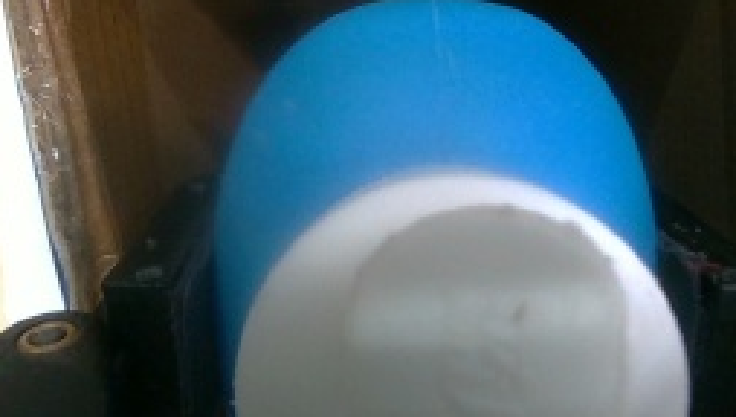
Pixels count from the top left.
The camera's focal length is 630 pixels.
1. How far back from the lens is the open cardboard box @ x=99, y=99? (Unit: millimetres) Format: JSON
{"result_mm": 83}
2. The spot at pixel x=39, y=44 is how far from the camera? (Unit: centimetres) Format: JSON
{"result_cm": 7.3}
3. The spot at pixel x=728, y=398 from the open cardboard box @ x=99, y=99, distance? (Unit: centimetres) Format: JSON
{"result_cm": 8.5}
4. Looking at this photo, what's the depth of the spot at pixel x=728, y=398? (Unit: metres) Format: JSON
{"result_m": 0.072}
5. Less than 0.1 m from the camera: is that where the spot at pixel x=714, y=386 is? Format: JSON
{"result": true}
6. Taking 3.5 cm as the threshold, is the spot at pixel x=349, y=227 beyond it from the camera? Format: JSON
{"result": true}
